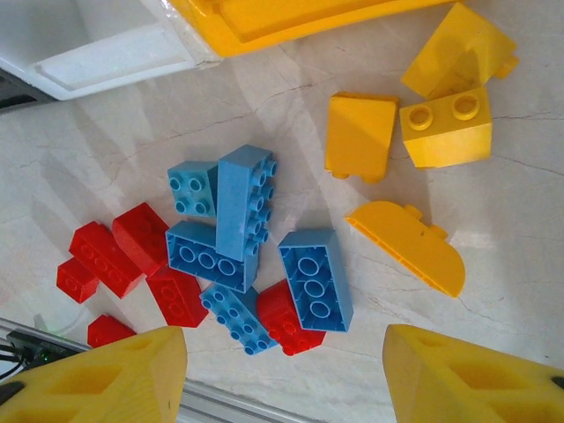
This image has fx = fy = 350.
Query: Sideways and up-down adjustment to point the claw at the yellow bricks? (in inches) Positive means left and down.
Result: (-2.5, -1.7)
Query: In your own frame, how far and which ways do you need to move to touch the orange bin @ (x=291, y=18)? (in inches) Positive means left and down and forward.
Result: (-0.1, -3.2, 3.5)
Query: In the approach direction, what's the distance between the fingertips and the yellow bricks? (in inches)
Result: 2.6
